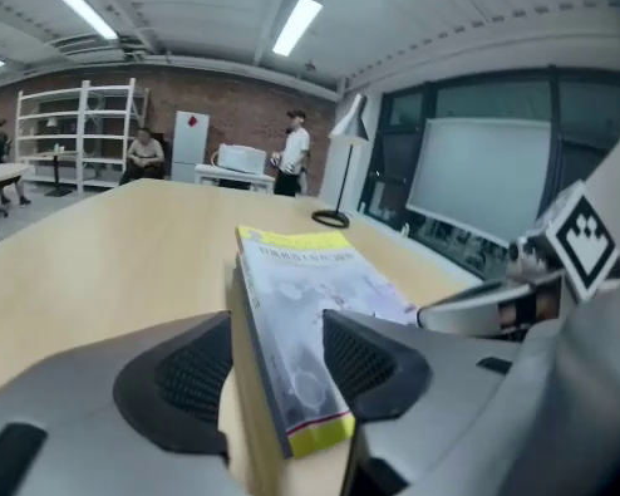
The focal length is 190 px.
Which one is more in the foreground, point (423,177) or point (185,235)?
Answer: point (185,235)
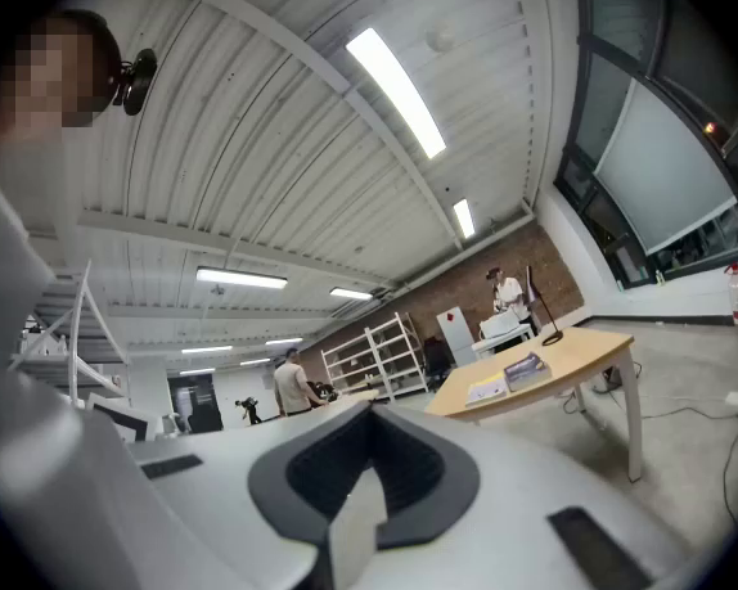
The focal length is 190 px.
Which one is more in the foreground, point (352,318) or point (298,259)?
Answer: point (298,259)
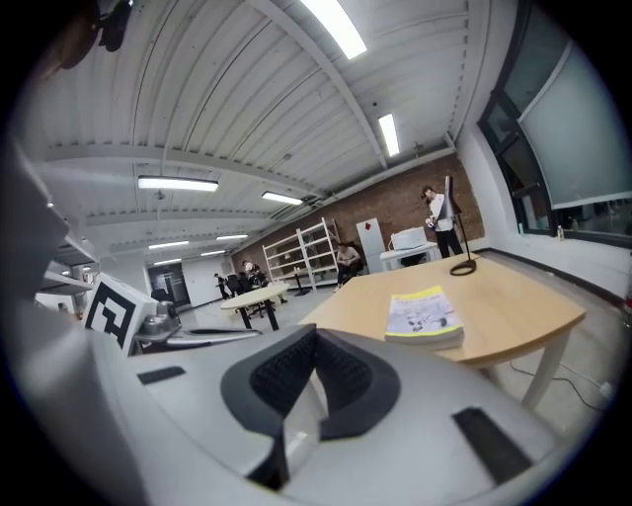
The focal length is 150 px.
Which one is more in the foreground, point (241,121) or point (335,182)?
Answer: point (241,121)
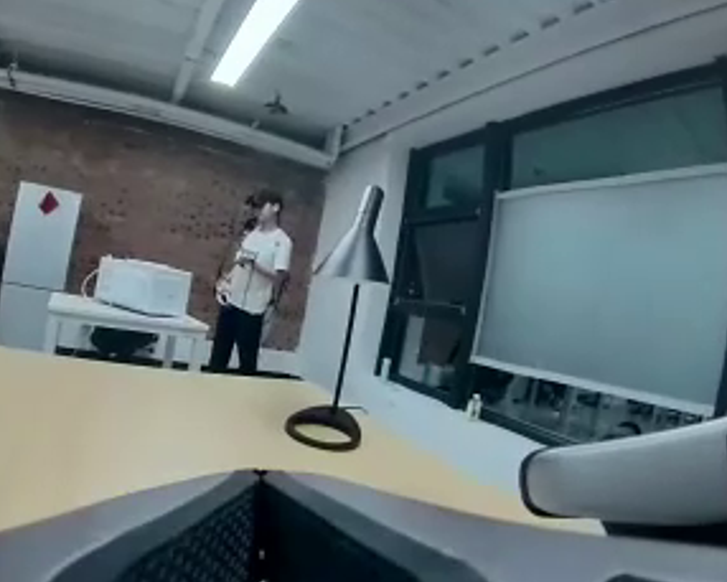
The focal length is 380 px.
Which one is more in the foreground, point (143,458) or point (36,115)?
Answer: point (143,458)
